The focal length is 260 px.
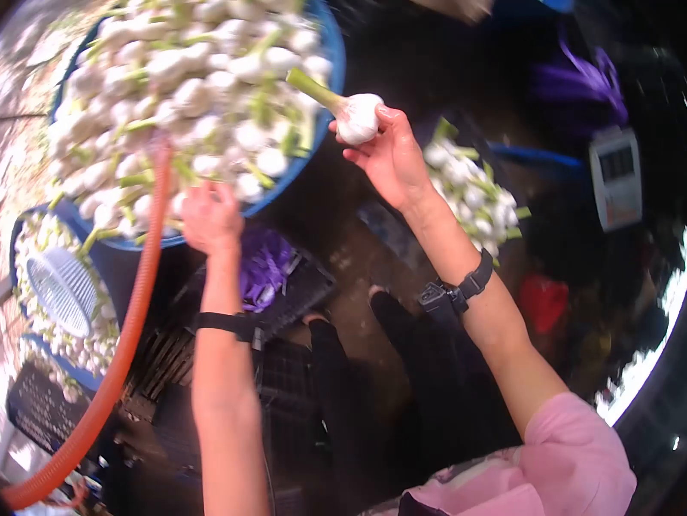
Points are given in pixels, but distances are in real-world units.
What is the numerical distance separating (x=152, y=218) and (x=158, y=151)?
0.120 metres

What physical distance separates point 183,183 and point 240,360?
31.8cm

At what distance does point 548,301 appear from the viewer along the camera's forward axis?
102.7 centimetres

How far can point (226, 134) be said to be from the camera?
37.2 centimetres

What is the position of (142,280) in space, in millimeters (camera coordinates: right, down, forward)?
(-287, 30, 296)

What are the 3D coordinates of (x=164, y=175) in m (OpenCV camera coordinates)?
(-0.298, -0.141, 0.352)

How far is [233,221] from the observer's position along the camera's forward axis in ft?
1.140

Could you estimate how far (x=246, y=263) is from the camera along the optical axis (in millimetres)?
828

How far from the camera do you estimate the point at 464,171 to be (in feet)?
1.820

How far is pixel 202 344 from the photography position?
0.250m

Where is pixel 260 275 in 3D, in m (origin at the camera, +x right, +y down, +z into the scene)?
(-0.272, 0.058, 0.837)

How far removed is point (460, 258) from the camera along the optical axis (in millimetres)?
289

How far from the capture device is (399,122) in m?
0.244

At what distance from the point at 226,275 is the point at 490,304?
0.336 metres

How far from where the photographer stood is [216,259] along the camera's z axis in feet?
1.088
